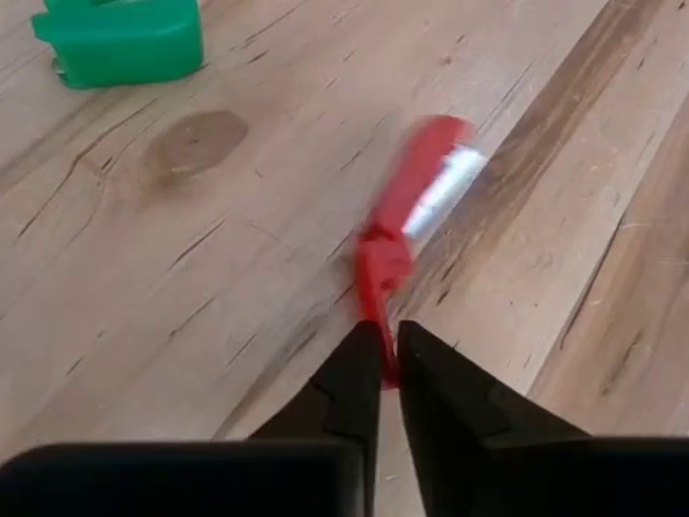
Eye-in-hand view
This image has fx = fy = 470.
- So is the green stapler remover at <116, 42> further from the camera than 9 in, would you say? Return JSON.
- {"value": false}
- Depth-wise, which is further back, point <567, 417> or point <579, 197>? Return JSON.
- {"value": "point <579, 197>"}
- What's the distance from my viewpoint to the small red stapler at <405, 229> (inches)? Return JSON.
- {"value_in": 5.1}
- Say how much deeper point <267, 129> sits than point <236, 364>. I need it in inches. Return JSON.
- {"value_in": 0.9}
